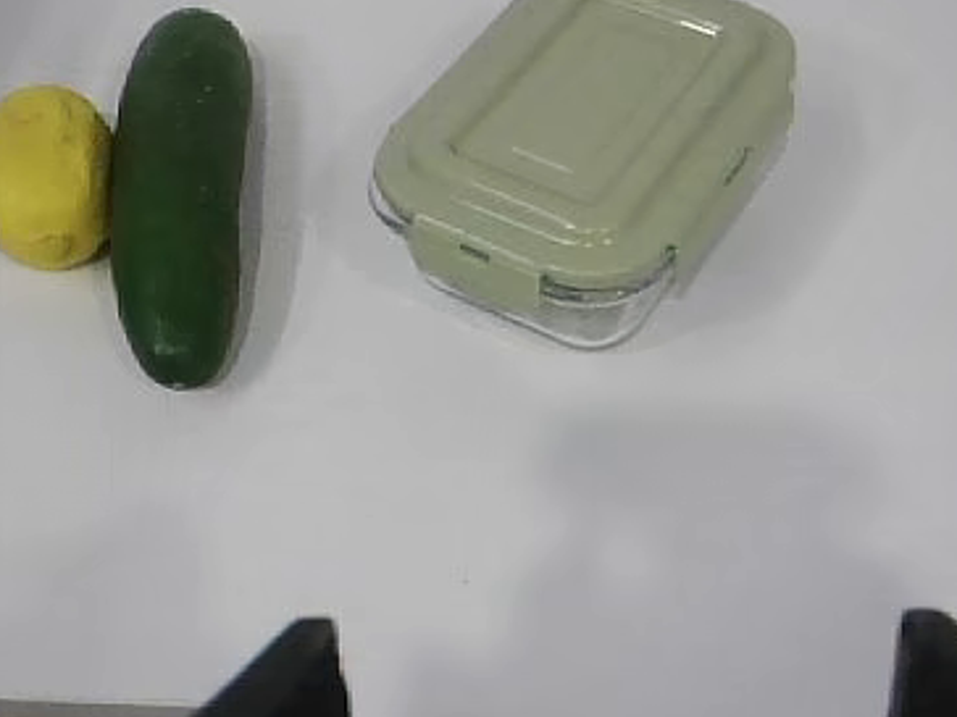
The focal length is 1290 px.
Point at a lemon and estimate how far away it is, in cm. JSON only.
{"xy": [43, 145], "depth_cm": 42.7}
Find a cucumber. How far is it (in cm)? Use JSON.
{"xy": [182, 124], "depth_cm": 43.6}
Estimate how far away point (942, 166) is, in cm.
48.5
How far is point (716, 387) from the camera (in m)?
0.43
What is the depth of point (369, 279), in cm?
45.0
